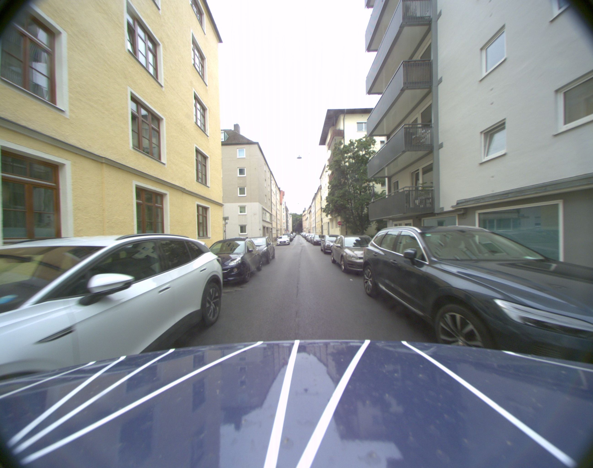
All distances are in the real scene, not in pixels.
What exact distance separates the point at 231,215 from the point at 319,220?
33821 mm

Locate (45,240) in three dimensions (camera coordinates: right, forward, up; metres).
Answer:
(-6.08, 5.03, -0.10)

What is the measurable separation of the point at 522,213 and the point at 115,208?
12.0 m

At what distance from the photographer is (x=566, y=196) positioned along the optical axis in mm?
4606

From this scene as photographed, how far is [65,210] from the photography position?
17.2 ft

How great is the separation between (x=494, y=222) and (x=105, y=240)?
12195 millimetres

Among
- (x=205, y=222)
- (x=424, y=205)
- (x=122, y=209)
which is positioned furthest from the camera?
(x=205, y=222)

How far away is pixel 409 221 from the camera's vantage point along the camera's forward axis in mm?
11633

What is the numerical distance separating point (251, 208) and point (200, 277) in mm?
27263

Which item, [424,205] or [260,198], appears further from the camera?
[260,198]

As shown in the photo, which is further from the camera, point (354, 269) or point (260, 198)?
point (260, 198)

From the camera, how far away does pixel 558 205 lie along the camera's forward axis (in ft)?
16.2

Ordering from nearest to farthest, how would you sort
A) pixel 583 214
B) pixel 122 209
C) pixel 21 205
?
pixel 583 214 < pixel 21 205 < pixel 122 209

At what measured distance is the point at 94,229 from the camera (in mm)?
5972

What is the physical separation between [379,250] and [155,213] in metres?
9.17

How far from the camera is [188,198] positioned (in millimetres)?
11032

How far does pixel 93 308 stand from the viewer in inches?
63.1

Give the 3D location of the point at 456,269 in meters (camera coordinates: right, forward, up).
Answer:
(2.90, 3.82, -0.60)

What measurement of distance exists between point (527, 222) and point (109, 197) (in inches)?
482

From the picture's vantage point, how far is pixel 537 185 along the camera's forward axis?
534 cm

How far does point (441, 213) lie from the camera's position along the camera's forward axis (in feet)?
29.4

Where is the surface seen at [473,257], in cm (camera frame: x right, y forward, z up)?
(326, 386, -38)

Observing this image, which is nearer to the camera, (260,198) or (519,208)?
(519,208)
